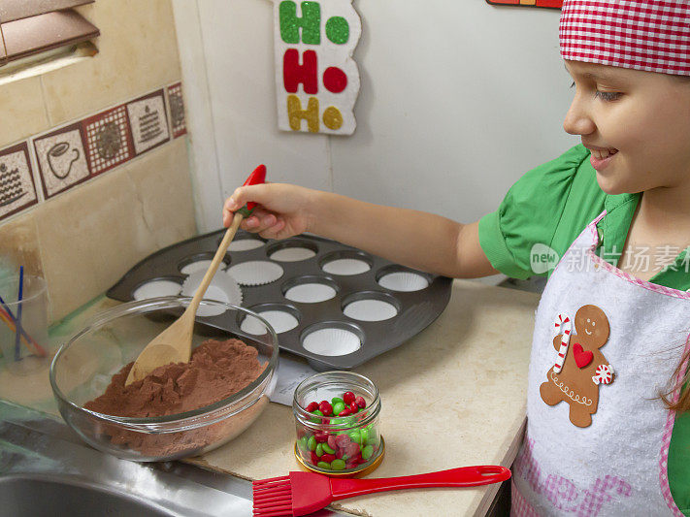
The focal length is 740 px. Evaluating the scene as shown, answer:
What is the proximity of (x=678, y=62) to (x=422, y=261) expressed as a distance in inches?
19.9

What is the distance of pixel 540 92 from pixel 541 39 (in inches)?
3.1

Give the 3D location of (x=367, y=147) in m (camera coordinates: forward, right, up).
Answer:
(1.28, 0.04, 0.19)

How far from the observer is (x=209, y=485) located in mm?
839

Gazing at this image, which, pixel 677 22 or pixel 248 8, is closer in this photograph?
pixel 677 22

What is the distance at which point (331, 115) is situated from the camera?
4.15 feet

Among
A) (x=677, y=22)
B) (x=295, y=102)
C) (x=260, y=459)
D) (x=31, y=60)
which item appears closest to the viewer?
(x=677, y=22)

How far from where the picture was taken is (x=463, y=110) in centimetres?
118

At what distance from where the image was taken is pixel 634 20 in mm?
704

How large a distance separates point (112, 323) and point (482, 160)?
627 mm

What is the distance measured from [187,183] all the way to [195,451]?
67 centimetres

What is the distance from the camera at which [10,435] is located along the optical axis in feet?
3.07

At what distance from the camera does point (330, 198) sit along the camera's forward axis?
44.1 inches

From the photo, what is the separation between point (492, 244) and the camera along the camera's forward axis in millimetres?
1054

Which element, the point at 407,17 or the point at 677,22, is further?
the point at 407,17

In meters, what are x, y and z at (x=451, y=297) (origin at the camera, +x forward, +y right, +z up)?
(1.21, 0.17, -0.06)

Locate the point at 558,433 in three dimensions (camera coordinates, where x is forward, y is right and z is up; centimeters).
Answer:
(89, 26, -21)

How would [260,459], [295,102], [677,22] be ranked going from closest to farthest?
[677,22]
[260,459]
[295,102]

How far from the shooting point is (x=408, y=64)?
46.8 inches

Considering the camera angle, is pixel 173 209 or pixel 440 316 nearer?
pixel 440 316

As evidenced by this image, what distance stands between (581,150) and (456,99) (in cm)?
28

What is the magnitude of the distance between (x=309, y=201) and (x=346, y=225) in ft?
0.22

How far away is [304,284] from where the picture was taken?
3.99 feet
